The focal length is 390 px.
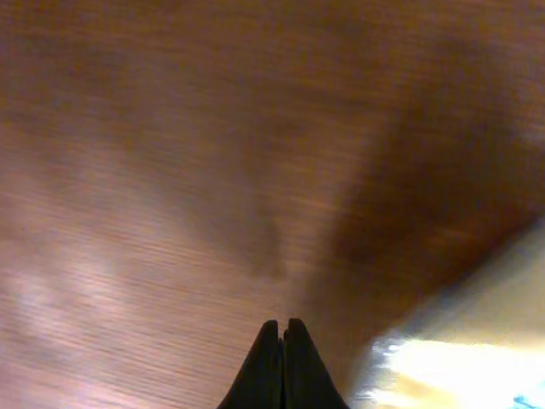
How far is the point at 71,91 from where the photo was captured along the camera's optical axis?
0.364ft

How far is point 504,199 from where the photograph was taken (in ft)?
0.30

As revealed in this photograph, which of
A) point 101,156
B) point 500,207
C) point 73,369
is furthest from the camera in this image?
point 73,369

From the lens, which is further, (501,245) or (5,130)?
(5,130)

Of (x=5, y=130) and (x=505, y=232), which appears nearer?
(x=505, y=232)

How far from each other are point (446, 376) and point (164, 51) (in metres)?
0.12

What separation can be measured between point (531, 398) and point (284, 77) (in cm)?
11.2

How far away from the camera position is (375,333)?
0.361 feet

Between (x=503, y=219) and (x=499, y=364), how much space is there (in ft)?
0.14

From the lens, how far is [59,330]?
13.7 cm

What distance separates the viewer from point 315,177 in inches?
4.00

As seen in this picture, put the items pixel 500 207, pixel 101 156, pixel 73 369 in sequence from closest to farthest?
pixel 500 207
pixel 101 156
pixel 73 369

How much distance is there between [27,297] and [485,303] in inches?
5.80

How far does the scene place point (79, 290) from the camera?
0.13 m

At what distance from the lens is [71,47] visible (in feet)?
0.35

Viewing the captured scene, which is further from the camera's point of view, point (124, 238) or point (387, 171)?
point (124, 238)

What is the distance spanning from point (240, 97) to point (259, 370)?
0.217 feet

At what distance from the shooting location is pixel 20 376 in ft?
0.49

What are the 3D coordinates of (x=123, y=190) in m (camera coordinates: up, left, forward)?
(0.004, 0.044, 0.116)

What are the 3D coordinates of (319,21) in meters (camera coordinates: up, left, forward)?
(0.044, -0.011, 0.091)

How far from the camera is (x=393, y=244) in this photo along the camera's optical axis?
0.10m

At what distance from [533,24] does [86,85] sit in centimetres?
11.3

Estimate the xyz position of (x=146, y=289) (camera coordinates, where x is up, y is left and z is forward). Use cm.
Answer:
(-2.7, 4.0, 12.4)
